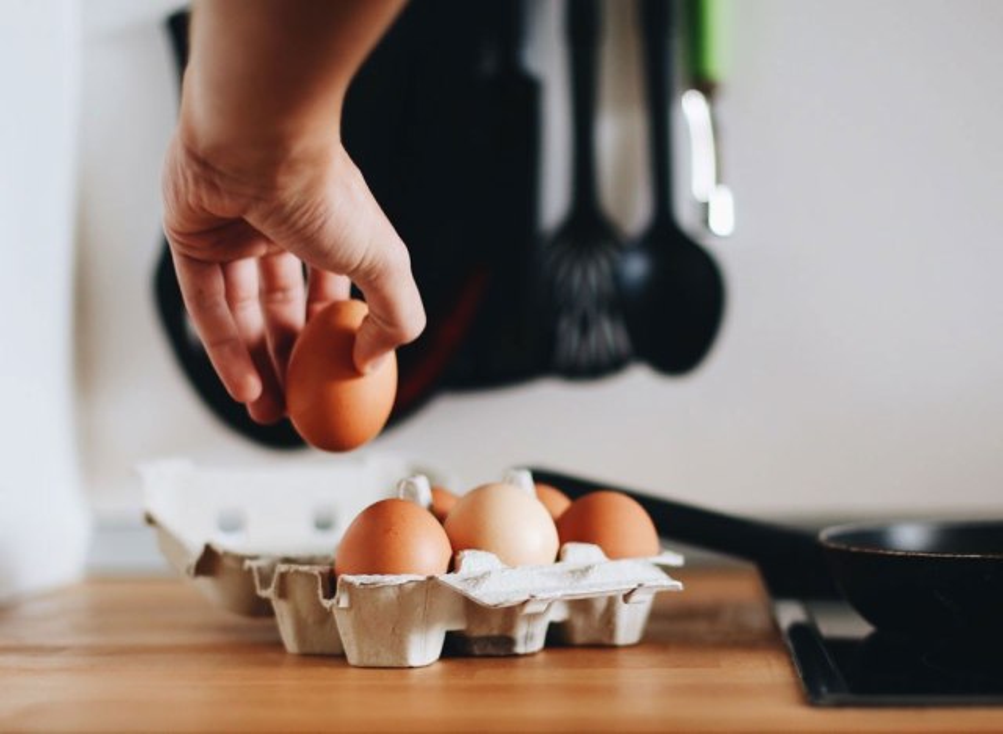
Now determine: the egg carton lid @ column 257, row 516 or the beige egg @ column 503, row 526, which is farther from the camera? egg carton lid
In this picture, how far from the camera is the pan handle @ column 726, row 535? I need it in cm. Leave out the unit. 80.9
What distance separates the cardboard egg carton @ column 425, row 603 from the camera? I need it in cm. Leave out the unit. 67.6
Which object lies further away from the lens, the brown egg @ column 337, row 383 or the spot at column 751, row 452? spot at column 751, row 452
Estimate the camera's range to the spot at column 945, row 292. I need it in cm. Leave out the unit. 94.9
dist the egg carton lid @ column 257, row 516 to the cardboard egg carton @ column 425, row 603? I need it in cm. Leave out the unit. 27.1
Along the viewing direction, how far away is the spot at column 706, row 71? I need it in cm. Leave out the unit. 95.3
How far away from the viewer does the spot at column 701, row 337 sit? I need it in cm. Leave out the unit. 96.1
